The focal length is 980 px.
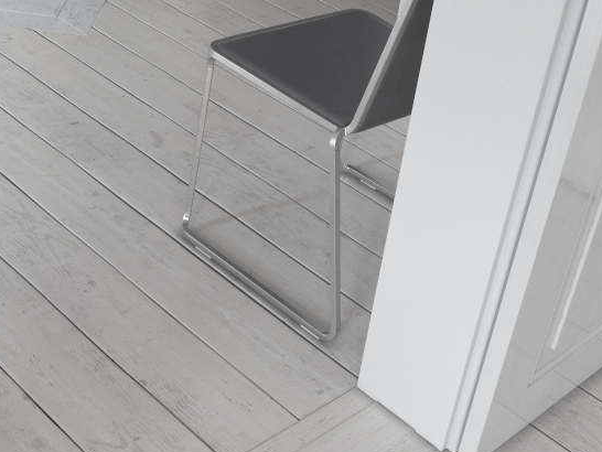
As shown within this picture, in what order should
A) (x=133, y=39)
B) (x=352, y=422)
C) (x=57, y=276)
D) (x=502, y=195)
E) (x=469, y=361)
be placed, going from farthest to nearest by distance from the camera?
(x=133, y=39)
(x=57, y=276)
(x=352, y=422)
(x=469, y=361)
(x=502, y=195)

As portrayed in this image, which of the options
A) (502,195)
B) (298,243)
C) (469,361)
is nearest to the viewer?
(502,195)

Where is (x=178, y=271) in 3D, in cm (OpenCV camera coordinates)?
(-27, 10, 213)

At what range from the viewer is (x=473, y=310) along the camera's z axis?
5.24ft

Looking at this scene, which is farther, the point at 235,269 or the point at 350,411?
the point at 235,269

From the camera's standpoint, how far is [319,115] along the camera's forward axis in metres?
1.85

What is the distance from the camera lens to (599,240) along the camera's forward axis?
1.62 meters

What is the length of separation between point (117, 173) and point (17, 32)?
895mm

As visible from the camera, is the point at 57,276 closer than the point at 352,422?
No

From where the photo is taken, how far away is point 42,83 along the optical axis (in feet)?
9.24

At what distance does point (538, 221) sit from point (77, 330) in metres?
0.95

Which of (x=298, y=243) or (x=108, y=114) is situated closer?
(x=298, y=243)

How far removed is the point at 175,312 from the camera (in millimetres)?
2007

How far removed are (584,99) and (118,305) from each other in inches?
42.3

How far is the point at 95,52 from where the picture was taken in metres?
3.02

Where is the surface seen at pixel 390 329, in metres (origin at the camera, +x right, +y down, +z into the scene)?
(0.16, 0.19, 1.76)

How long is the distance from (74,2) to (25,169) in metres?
1.11

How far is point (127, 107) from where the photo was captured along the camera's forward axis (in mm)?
2744

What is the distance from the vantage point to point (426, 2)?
1651mm

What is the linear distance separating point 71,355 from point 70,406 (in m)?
0.13

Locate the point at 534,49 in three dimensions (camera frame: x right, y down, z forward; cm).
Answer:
(33, -25, 136)

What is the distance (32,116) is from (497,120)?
5.14 ft

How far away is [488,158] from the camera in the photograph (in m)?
1.48
